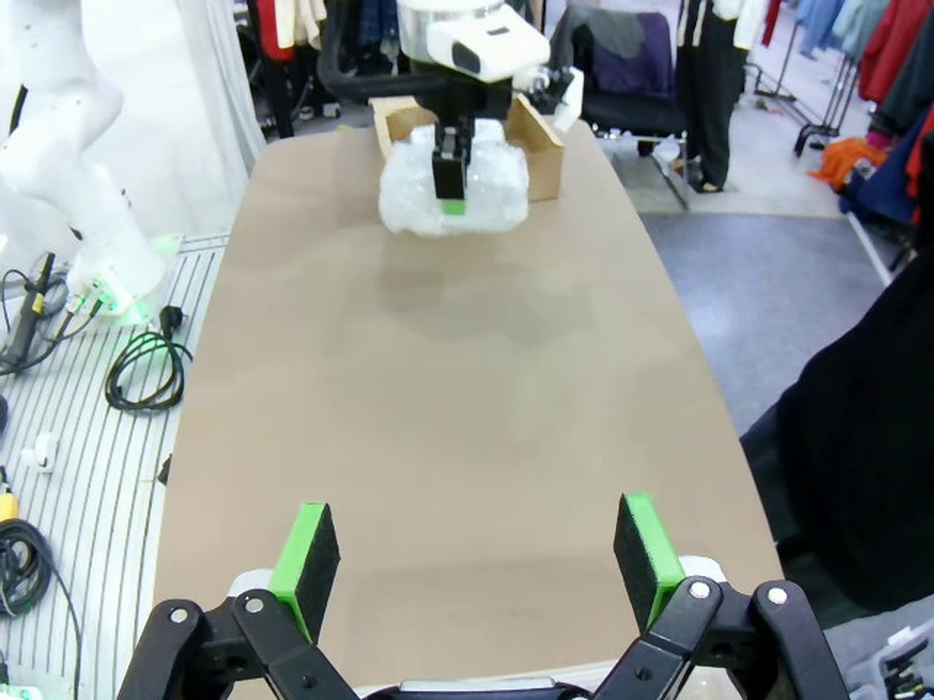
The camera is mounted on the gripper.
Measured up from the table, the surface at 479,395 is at 0.0 centimetres.
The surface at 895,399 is 9.4 centimetres above the table.
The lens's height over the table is 45.6 centimetres.
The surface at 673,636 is 36.3 centimetres above the table.
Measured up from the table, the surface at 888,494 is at 2.2 centimetres.
